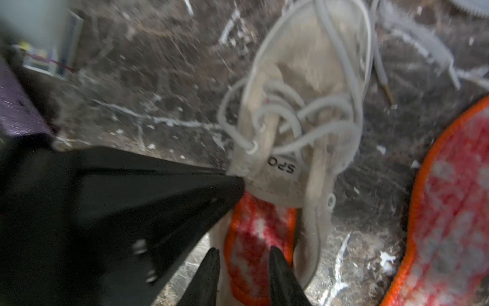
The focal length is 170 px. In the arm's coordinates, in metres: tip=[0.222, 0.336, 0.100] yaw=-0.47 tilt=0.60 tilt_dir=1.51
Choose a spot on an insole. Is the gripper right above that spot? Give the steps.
Insole: at (259, 225)
Going straight down, the gripper lands at: (256, 231)
Error right in the picture: about 0.002 m
Error up in the picture: about 0.004 m
Picture right, in the arm's axes = (cos(yaw), sin(yaw)) = (cos(-0.47), sin(-0.47)) = (0.892, -0.453)
Picture up, in the arm's axes = (-sin(yaw), cos(yaw)) = (0.453, 0.892)
Move = error right * picture right + error up * picture up = 0.002 * (0.892, -0.453) + 0.004 * (0.453, 0.892) = (0.004, 0.003) m
Target = tip + move = (0.222, 0.336) + (0.004, 0.003) = (0.226, 0.339) m
Distance to move = sqrt(0.004^2 + 0.003^2) = 0.005 m
Lined up (within 0.02 m)? 0.005 < 0.02, so yes
